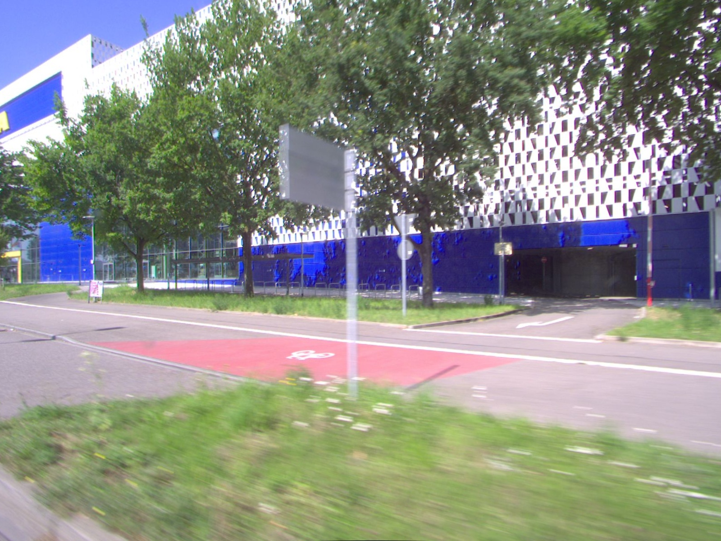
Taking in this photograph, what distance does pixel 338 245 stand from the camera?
123 feet

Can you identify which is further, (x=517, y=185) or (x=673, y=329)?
(x=517, y=185)

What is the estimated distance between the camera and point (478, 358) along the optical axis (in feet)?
26.0

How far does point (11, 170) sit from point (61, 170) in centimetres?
2132

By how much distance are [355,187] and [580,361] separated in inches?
197

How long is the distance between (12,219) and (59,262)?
83.5 feet

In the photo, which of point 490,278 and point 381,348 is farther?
point 490,278

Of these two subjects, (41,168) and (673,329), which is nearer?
(673,329)

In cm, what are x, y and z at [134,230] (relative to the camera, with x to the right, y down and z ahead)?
(-1601, -275, 3172)

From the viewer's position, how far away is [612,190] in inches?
1176

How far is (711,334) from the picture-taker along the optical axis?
9354mm

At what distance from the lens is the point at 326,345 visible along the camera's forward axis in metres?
9.84

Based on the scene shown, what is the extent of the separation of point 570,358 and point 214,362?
6.46 m

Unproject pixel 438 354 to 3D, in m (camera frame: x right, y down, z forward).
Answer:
(1.50, 1.54, 8.40)

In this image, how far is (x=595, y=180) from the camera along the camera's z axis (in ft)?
86.4

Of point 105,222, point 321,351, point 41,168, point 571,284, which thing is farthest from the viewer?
point 571,284

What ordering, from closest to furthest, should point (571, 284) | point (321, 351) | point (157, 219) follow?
point (321, 351) → point (157, 219) → point (571, 284)

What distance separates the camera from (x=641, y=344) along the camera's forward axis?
28.6 ft

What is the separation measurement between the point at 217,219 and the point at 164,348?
13584 millimetres

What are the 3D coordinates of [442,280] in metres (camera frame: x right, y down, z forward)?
(5.98, 0.70, 31.97)

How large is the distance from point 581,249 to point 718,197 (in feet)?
27.4

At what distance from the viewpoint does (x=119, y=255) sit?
3191 cm

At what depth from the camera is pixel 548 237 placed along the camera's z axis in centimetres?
2790
